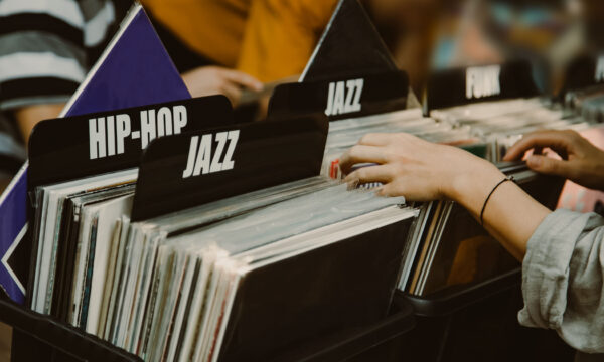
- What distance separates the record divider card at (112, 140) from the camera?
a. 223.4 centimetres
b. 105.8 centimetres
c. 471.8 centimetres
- b
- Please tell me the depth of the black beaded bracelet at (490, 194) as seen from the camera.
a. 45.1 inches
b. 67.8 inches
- a
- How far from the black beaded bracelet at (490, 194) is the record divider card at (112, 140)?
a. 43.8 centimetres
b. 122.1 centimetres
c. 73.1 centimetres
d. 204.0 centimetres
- a
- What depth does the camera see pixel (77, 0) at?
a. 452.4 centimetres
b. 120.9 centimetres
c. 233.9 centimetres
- b
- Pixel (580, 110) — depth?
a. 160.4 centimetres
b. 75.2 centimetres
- a
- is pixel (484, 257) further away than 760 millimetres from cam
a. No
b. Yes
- b
